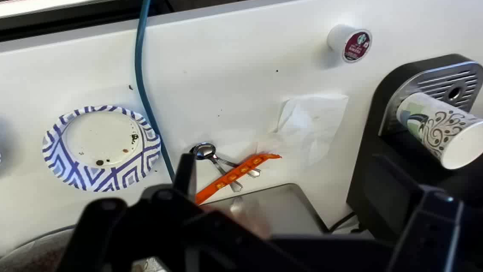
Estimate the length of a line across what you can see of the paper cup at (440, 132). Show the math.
Physical size: about 7.9 cm
Opposite edges: (432, 154), (452, 106)
Size in the image = sqrt((452 - 432)^2 + (154 - 106)^2) = 52 px
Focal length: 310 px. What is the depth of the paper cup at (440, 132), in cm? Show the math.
Depth = focal length * physical size / size in the image = 310 * 7.9 / 52 = 47.1 cm
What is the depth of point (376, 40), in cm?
49.6
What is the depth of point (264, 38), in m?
0.441
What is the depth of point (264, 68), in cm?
46.8
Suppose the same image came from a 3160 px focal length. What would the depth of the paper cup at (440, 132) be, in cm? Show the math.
Depth = focal length * physical size / size in the image = 3160 * 7.9 / 52 = 480.1 cm
